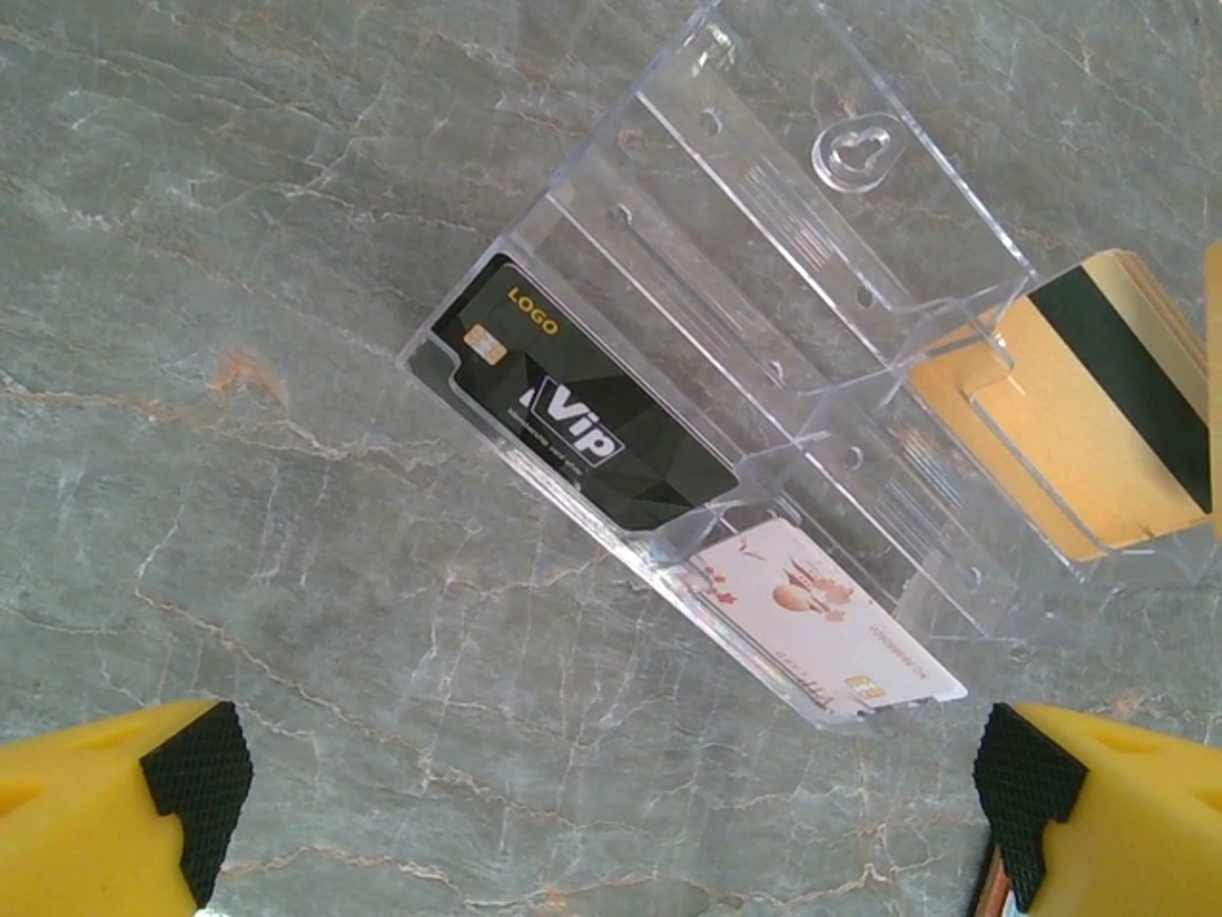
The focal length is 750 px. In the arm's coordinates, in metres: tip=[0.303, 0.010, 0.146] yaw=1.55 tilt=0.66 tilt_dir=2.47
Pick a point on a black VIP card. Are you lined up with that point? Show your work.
Black VIP card: at (573, 411)
Where the gripper would land if it went straight down: (418, 606)
Error right in the image: about 0.037 m
Error up in the image: about 0.055 m
Image right, in the arm's axes = (cos(yaw), sin(yaw)) = (cos(1.55), sin(1.55)) = (0.021, 1.000)
Image up, in the arm's axes = (-sin(yaw), cos(yaw)) = (-1.000, 0.021)
Move = error right * image right + error up * image up = 0.037 * (0.021, 1.000) + 0.055 * (-1.000, 0.021) = (-0.054, 0.038) m
Target = tip + move = (0.303, 0.010) + (-0.054, 0.038) = (0.249, 0.048) m
Length of the move = sqrt((-0.054)^2 + 0.038^2) = 0.066 m
Lined up (within 0.02 m)? 0.066 >= 0.02, so no
